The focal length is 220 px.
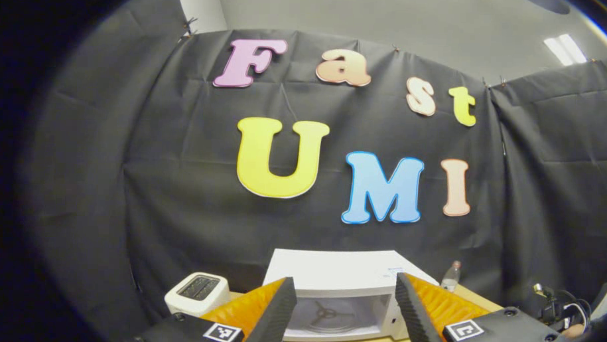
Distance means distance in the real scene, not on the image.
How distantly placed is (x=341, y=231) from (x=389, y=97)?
70.5 cm

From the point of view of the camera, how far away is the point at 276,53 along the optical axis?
2.886 feet

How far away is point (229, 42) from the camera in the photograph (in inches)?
34.44

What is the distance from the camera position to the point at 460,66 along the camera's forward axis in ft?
3.599

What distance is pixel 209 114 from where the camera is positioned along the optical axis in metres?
0.788

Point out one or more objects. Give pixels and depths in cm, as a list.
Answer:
- white toaster (198, 291): 44.5 cm

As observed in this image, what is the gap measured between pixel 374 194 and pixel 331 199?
17.8cm

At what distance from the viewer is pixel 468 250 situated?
2.455ft

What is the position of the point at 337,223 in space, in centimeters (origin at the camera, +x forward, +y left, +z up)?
(77.2, -12.5, -22.5)

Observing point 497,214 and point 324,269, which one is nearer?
point 324,269

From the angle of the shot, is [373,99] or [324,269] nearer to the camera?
[324,269]

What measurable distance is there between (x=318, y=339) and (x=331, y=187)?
0.614 m

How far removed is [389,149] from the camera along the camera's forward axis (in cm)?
83.7

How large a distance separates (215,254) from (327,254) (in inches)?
16.56

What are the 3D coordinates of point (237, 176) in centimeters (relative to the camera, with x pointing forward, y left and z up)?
(75.5, 24.6, -1.9)

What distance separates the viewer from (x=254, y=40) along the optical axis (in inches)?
34.73

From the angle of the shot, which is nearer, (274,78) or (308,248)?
(308,248)

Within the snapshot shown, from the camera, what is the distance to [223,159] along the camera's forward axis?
76.2 centimetres
